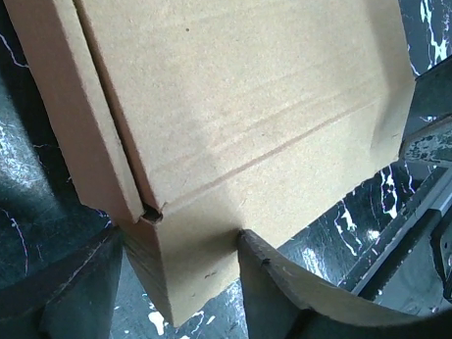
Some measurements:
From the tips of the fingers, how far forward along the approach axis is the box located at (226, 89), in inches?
1.2 inches more.
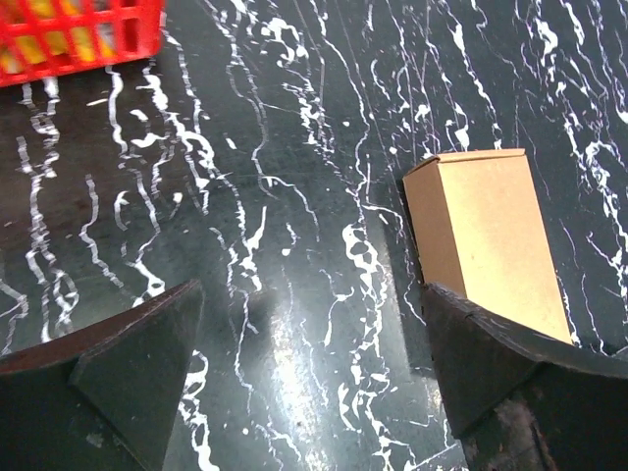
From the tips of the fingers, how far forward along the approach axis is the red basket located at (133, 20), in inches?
6.9 inches more.
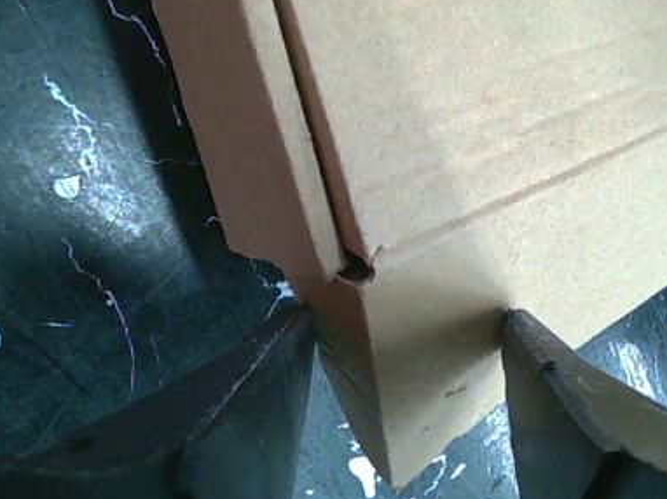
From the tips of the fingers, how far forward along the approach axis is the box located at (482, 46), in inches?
1.2 inches more.
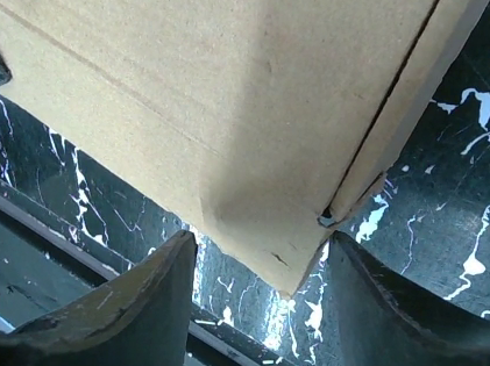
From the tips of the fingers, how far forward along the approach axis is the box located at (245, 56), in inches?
0.7 inches more.
